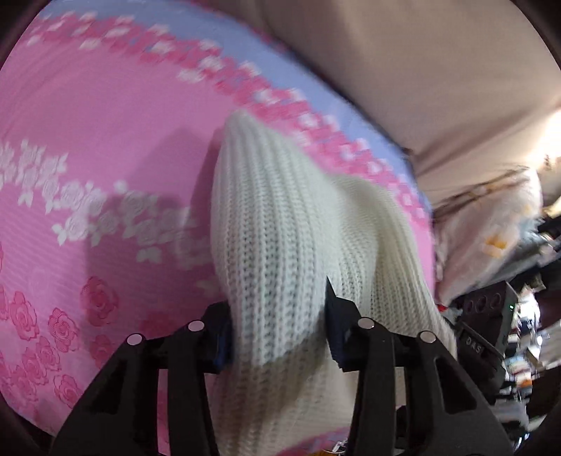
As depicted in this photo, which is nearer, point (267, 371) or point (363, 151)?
point (267, 371)

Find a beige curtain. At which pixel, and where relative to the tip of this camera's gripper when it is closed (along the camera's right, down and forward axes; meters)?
[403, 70], offset (0.279, -0.396, 0.197)

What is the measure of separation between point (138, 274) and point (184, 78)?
27.6 cm

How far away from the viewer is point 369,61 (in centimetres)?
34.3

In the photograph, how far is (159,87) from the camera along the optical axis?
0.698ft

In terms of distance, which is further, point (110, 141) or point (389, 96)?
point (389, 96)

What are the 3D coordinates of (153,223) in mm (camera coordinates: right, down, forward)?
(-126, -7, 187)

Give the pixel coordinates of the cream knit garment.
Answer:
[295,225]

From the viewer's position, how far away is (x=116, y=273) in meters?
0.154

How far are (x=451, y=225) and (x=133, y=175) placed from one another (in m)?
0.937

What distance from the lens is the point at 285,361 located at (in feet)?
0.284

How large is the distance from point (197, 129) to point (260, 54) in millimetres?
298

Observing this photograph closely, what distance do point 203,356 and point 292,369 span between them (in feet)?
0.143

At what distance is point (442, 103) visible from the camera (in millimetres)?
364

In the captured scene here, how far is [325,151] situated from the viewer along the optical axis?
15.28 inches

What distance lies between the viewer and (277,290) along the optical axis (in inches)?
3.79

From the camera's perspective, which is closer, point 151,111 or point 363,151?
point 151,111

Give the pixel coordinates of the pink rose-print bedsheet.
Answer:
(88, 140)

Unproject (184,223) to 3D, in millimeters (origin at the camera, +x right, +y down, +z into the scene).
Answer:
(-98, -7, 206)

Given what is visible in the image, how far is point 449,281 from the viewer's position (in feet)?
2.056
